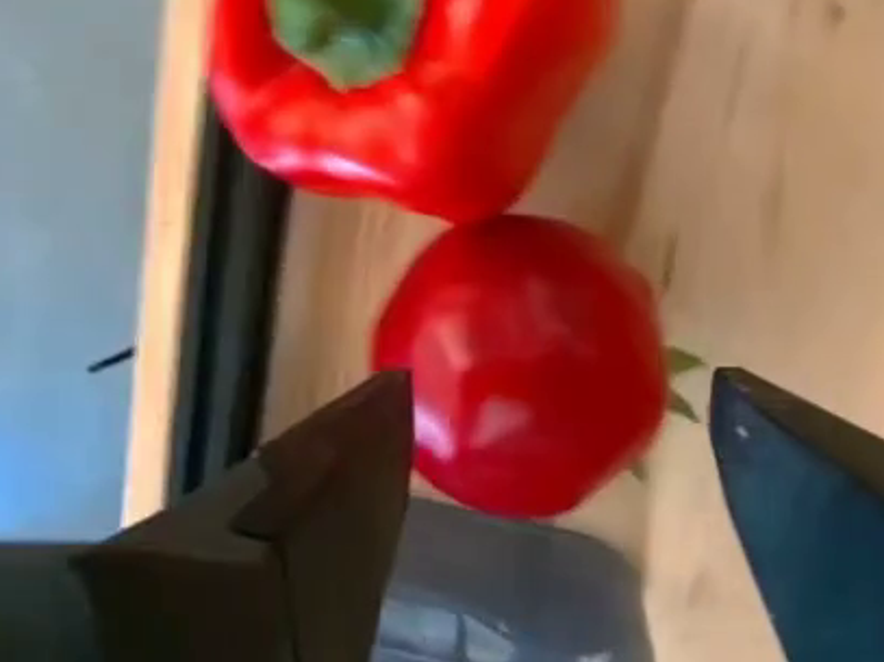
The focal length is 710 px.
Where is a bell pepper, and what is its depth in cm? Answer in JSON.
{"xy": [411, 18], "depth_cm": 11.2}
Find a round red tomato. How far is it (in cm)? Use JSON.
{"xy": [518, 333], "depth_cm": 12.9}
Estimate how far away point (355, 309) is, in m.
0.202
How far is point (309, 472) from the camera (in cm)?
7.0
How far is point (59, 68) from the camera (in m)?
1.117
